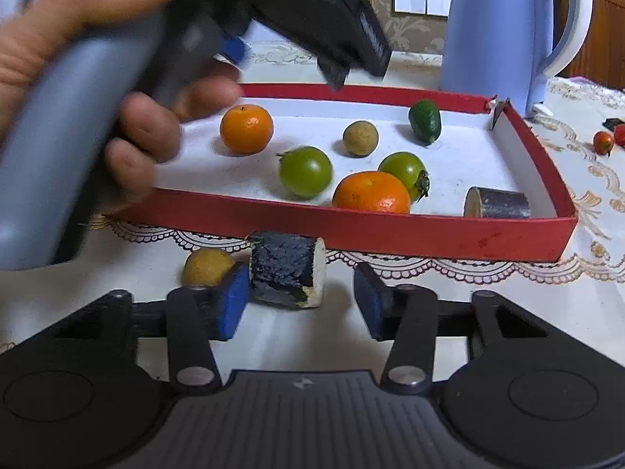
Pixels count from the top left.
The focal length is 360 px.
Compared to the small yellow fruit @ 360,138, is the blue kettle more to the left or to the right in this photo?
right
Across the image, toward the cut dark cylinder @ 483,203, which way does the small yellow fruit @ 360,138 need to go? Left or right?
right
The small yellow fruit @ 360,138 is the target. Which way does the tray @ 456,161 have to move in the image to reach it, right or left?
left
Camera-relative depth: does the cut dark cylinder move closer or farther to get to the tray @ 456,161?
farther
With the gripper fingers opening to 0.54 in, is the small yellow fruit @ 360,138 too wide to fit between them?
yes
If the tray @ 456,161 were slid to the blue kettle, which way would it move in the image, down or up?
up
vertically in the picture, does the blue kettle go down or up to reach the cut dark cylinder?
down
